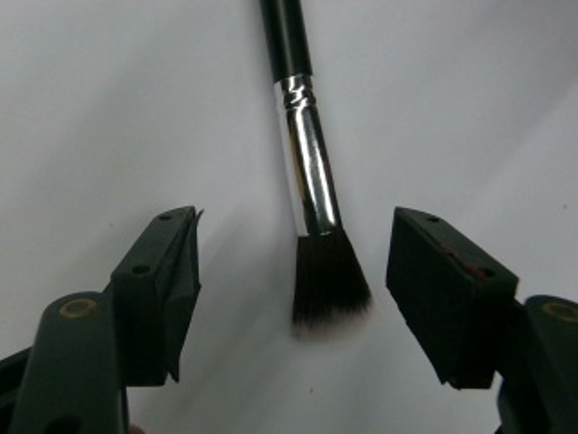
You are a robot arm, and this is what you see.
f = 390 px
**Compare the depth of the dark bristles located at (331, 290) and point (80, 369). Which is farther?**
dark bristles located at (331, 290)

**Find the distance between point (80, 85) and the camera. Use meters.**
0.11

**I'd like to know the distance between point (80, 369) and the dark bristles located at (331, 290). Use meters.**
0.08

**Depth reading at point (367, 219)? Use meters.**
0.13

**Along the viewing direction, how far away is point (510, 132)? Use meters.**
0.14

